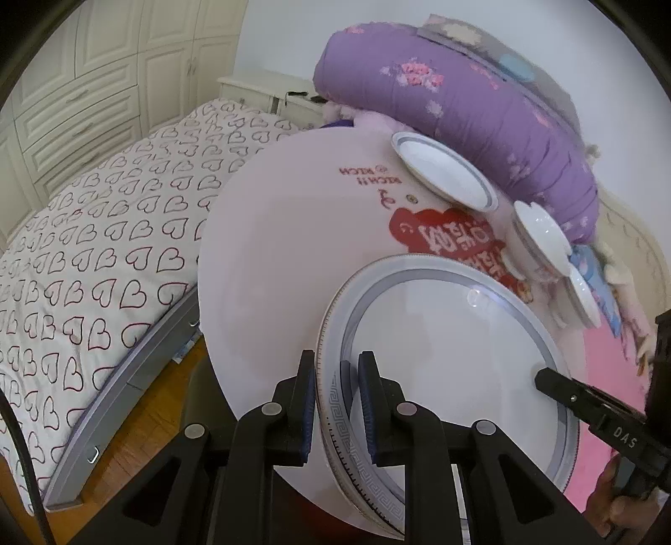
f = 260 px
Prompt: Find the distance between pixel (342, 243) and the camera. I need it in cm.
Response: approximately 24.7 centimeters

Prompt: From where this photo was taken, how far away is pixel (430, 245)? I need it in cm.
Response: approximately 28.8 centimeters

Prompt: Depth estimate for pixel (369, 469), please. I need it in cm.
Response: approximately 9.3 centimeters

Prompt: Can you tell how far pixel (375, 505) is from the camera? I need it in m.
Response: approximately 0.077 meters

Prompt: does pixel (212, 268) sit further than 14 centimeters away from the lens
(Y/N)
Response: Y

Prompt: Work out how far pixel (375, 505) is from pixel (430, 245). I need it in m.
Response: approximately 0.268 meters

